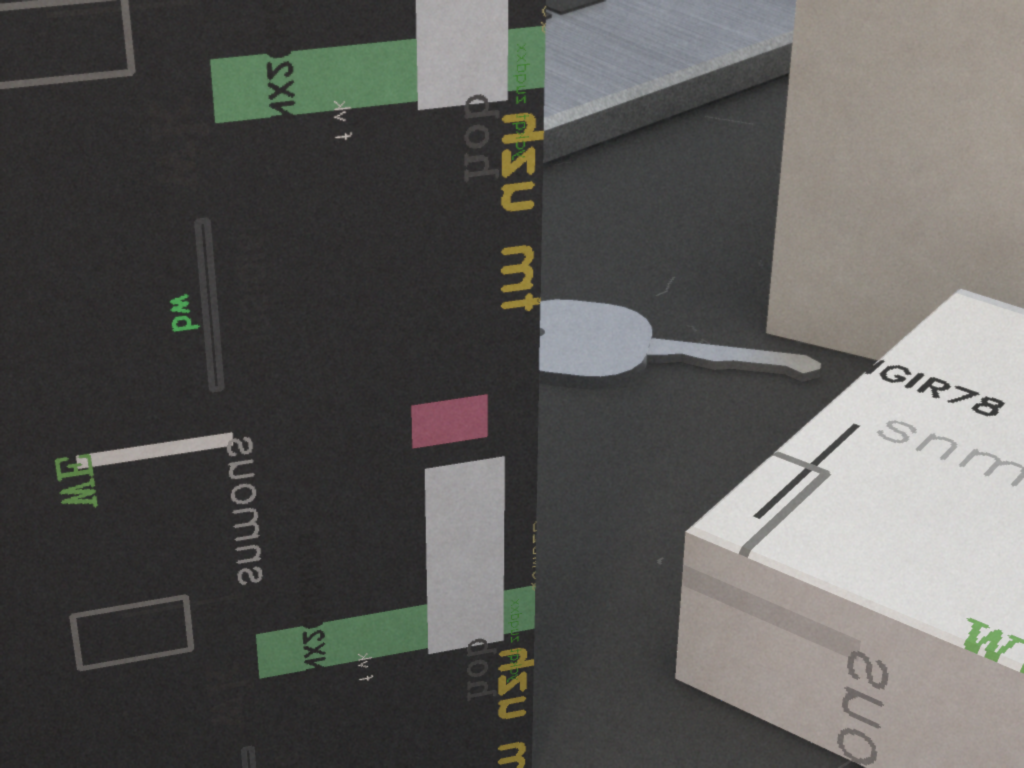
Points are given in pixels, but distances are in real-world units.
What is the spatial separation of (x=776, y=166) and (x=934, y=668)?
0.20 meters

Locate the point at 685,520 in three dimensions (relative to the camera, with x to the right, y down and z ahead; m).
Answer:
(0.029, 0.023, 0.321)

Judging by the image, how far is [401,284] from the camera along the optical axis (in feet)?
0.72

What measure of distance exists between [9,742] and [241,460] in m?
0.05

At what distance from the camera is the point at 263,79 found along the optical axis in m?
0.20

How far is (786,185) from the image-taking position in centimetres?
35.5

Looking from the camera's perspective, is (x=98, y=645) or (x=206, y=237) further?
(x=98, y=645)

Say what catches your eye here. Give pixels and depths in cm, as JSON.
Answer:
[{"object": "key", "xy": [628, 345], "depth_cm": 36.4}]

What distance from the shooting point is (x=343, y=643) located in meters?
0.24

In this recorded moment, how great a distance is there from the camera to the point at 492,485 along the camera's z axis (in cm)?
23.8

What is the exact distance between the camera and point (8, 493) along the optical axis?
0.22 metres

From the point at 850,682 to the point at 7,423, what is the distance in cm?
12.1

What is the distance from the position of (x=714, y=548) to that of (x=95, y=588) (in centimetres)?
8.8

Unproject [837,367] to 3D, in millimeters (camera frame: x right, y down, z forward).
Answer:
(62, -3, 363)

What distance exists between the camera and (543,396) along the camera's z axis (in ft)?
1.16

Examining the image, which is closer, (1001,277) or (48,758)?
(48,758)

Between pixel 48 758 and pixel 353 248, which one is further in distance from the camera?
pixel 48 758

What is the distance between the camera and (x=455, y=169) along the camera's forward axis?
0.21 metres
